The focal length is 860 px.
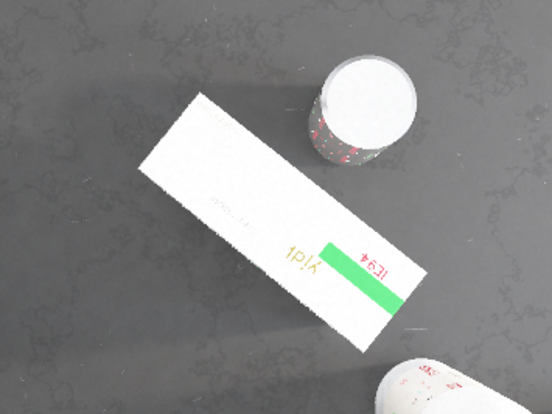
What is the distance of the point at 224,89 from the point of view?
0.722 m

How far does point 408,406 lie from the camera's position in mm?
600

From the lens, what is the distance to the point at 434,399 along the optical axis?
56.5 cm

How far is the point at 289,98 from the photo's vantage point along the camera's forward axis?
0.724m

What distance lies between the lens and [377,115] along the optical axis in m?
0.602

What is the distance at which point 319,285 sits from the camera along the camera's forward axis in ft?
1.689
